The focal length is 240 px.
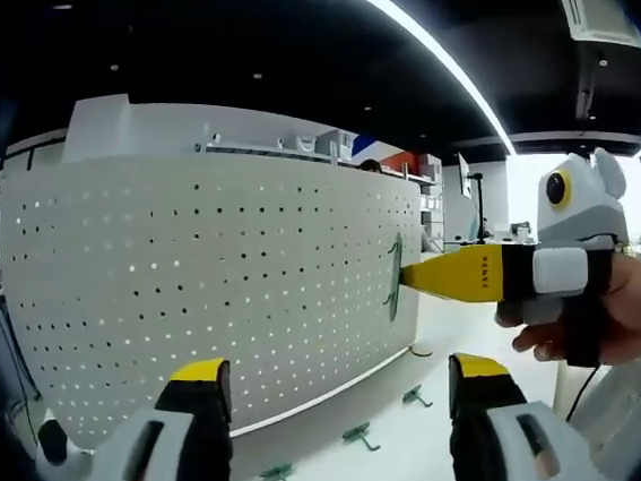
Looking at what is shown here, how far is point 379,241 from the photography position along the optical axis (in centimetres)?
39.7

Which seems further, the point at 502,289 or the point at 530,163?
the point at 530,163

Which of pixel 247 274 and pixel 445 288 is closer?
pixel 445 288

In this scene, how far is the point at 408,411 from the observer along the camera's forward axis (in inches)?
11.23

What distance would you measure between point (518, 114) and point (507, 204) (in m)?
2.157

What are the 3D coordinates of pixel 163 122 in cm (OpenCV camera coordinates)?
(-178.3, -132.3, 202.0)

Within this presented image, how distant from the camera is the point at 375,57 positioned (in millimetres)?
1942

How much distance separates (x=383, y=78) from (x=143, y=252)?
3.036 m

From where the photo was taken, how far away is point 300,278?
0.308 meters

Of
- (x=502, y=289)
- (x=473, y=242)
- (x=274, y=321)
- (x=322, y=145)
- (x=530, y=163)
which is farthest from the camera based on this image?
(x=530, y=163)

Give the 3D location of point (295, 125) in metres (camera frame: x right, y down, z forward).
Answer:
(-0.357, -1.566, 2.985)

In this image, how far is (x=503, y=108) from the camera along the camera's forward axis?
2.542 m

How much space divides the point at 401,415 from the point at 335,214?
32.6 centimetres

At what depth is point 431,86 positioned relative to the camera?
7.907ft

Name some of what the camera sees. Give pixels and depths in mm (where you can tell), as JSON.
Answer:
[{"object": "green hook", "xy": [393, 276]}, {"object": "white perforated mounting plate", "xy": [198, 278], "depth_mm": 231}]

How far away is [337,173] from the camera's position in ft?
1.103

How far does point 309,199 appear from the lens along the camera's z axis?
311 millimetres

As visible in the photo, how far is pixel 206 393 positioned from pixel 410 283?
0.332 ft
